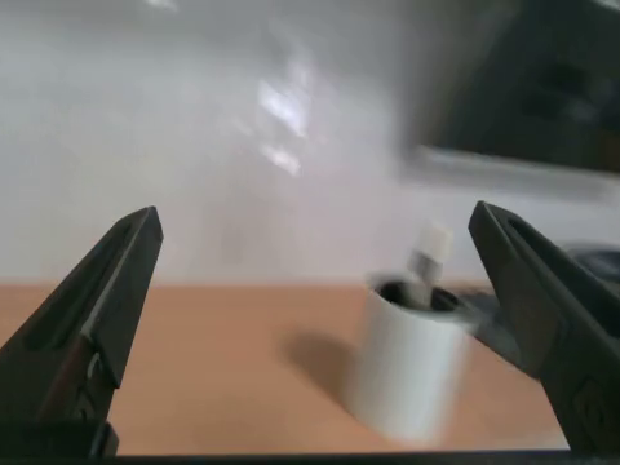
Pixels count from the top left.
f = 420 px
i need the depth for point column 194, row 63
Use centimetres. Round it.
84 cm
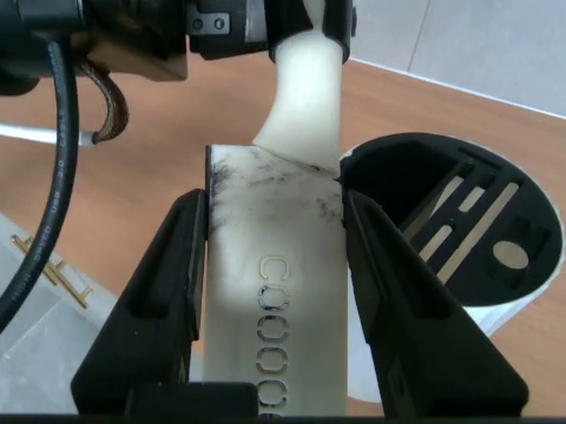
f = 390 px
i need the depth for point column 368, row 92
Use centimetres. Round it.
71 cm
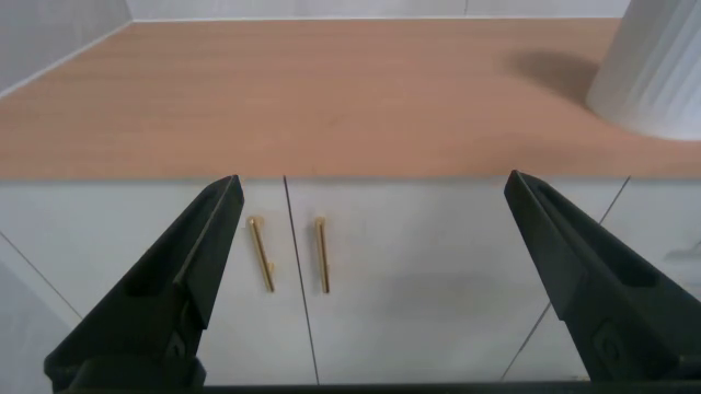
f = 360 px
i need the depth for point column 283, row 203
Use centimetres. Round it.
40 cm
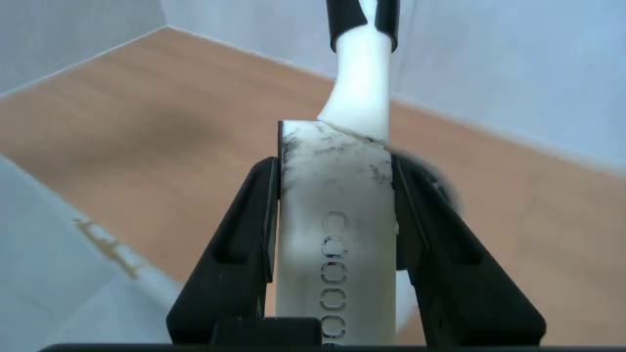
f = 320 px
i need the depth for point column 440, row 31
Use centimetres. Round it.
60 cm
